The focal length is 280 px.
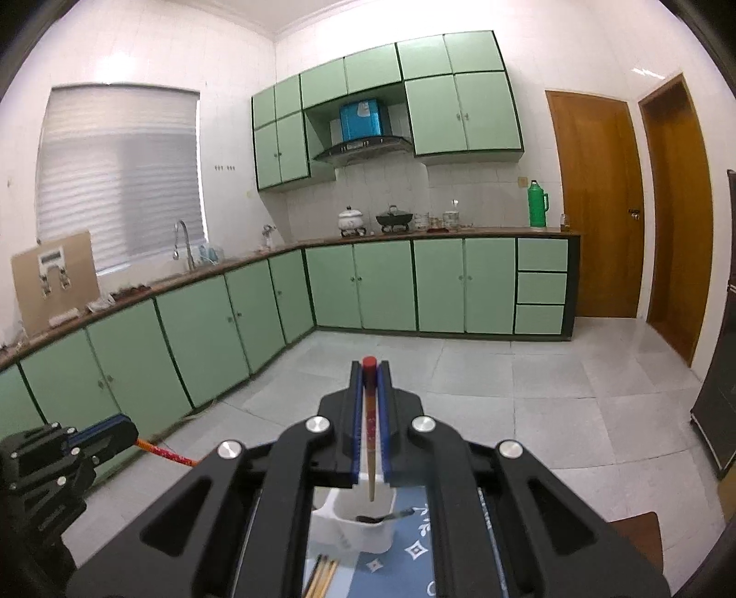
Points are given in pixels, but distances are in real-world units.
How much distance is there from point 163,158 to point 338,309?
1967mm

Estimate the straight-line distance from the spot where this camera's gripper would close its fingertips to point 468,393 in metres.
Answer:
1.48

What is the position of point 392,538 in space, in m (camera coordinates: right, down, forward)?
(0.035, 0.351, 0.306)

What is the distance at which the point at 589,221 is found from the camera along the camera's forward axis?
179.8 centimetres

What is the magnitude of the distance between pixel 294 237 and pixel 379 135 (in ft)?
4.85

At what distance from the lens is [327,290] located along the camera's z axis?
2391mm

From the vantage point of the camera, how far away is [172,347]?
1.26 m

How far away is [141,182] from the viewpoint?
140.2 cm

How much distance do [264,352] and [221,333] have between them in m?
0.41

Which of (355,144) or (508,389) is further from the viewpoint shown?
(355,144)

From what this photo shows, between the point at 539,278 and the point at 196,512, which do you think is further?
the point at 539,278

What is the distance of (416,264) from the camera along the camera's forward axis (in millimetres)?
2006

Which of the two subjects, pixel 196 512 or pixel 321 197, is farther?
pixel 321 197

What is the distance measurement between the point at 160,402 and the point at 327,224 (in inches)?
87.82

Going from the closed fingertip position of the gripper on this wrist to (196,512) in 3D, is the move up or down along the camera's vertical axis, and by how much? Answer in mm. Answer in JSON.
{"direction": "down", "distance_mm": 18}

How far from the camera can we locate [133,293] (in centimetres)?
112.0

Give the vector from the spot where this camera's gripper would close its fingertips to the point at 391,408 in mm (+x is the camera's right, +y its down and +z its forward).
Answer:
(7, 0, -39)

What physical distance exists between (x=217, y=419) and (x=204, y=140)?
86.26 inches

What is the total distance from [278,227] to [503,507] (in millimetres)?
3044

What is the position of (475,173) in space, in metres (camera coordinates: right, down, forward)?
(0.901, -1.087, 2.097)

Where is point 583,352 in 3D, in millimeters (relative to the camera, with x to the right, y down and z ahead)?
(1508, 359, 1535)

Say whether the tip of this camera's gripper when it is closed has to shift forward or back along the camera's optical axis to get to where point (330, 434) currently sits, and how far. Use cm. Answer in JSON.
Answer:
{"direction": "back", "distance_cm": 5.3}

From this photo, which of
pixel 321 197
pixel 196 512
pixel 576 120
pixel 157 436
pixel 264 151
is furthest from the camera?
pixel 321 197

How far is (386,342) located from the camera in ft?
7.12

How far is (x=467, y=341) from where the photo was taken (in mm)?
1992

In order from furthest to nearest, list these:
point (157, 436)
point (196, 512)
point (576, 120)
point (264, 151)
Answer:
1. point (264, 151)
2. point (576, 120)
3. point (157, 436)
4. point (196, 512)

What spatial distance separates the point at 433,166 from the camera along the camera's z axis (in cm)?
221.6
